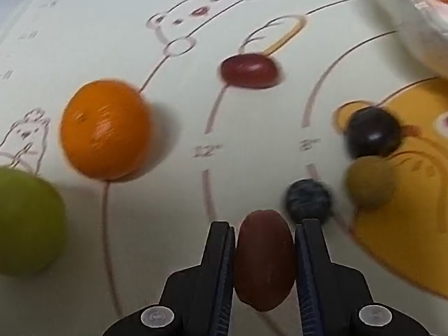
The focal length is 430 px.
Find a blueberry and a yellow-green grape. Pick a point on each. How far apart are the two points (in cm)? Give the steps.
Blueberry: pixel (307, 197), depth ≈ 17.4 cm
Yellow-green grape: pixel (368, 180), depth ≈ 17.4 cm
Gap across the image ≈ 2.6 cm
Depth gap = 17.4 - 17.4 = 0.0 cm
Distance = √(gap across the image² + depth gap²) = √(2.6² + 0.0²) = 2.6 cm
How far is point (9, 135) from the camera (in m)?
0.23
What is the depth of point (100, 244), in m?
0.18
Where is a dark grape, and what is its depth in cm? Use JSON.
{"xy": [371, 129], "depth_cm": 19.0}
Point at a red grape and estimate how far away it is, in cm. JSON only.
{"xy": [263, 257], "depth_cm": 11.1}
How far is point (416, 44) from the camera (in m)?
0.20
